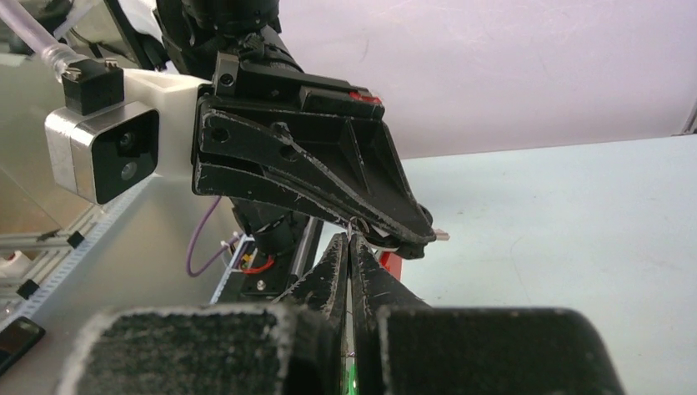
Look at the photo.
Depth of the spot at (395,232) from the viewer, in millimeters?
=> Roughly 173 millimeters.
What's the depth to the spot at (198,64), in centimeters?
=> Roughly 27.8 centimeters.
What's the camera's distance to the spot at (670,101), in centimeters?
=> Roughly 66.5 centimeters.
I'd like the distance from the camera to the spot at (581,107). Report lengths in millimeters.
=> Roughly 699 millimeters.
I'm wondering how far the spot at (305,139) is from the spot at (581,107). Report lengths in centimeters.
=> Roughly 71.2 centimeters.
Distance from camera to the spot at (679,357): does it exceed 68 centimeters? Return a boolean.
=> False
